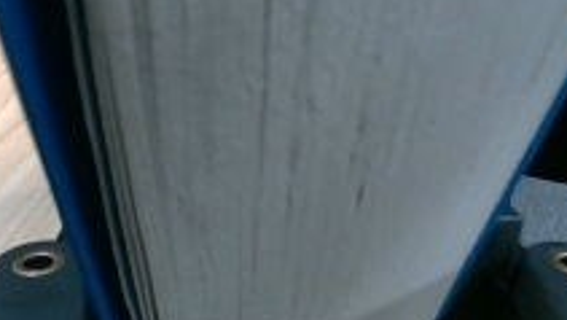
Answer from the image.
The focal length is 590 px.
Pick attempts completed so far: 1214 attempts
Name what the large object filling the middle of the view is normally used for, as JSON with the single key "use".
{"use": "reading"}
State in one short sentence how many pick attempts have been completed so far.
So far, 1214 pick attempts have been completed.
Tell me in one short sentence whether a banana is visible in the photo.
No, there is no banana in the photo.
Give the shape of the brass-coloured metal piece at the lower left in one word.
Round
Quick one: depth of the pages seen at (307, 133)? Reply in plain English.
Close to 5.4 centimeters.
